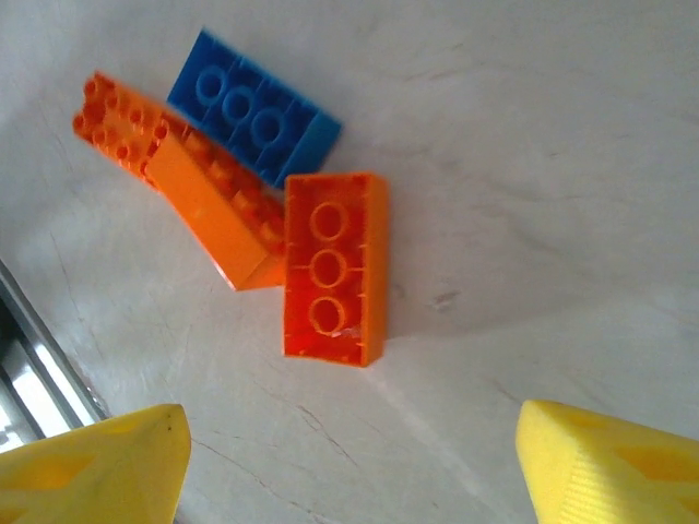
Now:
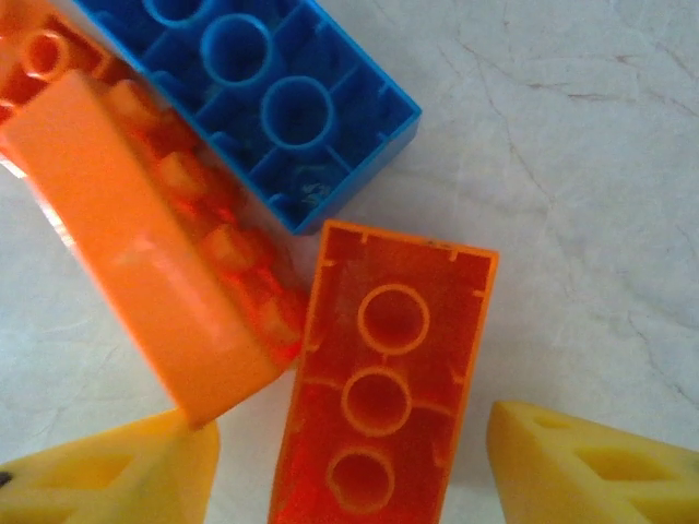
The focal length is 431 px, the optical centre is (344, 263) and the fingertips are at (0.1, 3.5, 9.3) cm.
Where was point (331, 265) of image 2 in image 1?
[293, 199]
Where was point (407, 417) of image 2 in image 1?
[343, 275]
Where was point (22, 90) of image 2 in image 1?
[154, 151]
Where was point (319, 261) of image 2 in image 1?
[287, 197]
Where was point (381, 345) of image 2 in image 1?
[325, 236]
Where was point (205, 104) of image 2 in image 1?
[231, 135]
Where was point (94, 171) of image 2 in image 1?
[183, 177]
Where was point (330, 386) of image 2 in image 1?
[307, 268]
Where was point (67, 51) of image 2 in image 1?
[168, 128]
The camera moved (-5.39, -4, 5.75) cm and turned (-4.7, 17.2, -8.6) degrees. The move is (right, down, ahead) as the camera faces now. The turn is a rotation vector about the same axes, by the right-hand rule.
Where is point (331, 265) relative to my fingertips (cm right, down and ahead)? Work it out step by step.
Same point in image 1: (293, 199)
Lens distortion: small
Without the rotation = (293, 199) rotated by (4.7, -17.2, 8.6) degrees = (165, 137)
Shift in x = 165 − 331 = -166 px
Pixels from centre = 165 − 344 = -179 px
Depth = (focal length × move right − pixels from centre × move ahead) / shift = (431 × (-5.39) − (-179) × 5.75) / (-166) = (-2323.09 − (-1029.25)) / (-166) = -1293.84 / (-166) = 7.8 cm
Right of the camera = (x − centre x) × depth / focal length = (331 − 344) × 7.8 / 431 = -0.2 cm
Down from the camera = (y − centre y) × depth / focal length = (265 − 263) × 7.8 / 431 = 0.0 cm
Offset = (right, down, depth) − fingertips = (-0.2, 0.0, 7.8) − (0.1, 3.5, 9.3) = (-0.3, -3.5, -1.5) cm
Between the fingers? no
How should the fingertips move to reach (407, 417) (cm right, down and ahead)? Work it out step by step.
Same point in image 1: (343, 275)
Lens distortion: small
Without the rotation = (343, 275) rotated by (4.7, -17.2, 8.6) degrees = (211, 229)
Shift in x = 211 − 407 = -196 px
Pixels from centre = 211 − 344 = -133 px
Depth = (focal length × move right − pixels from centre × move ahead) / shift = (431 × (-5.39) − (-133) × 5.75) / (-196) = (-2323.09 − (-764.75)) / (-196) = -1558.34 / (-196) = 8.0 cm
Right of the camera = (x − centre x) × depth / focal length = (407 − 344) × 8.0 / 431 = 1.2 cm
Down from the camera = (y − centre y) × depth / focal length = (417 − 263) × 8.0 / 431 = 2.9 cm
Offset = (right, down, depth) − fingertips = (1.2, 2.9, 8.0) − (0.1, 3.5, 9.3) = (1.1, -0.6, -1.3) cm
Between the fingers? maybe
